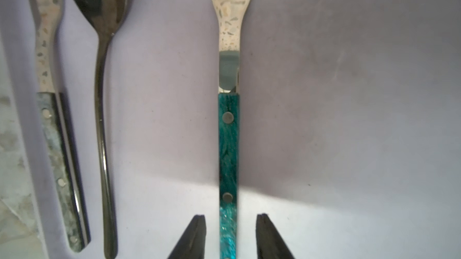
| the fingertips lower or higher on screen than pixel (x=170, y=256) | higher |
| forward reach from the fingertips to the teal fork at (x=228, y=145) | 2.1 centimeters |
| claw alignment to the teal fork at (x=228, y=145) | 0.3 centimeters left, then 3.4 centimeters up |
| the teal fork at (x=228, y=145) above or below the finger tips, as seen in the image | above |
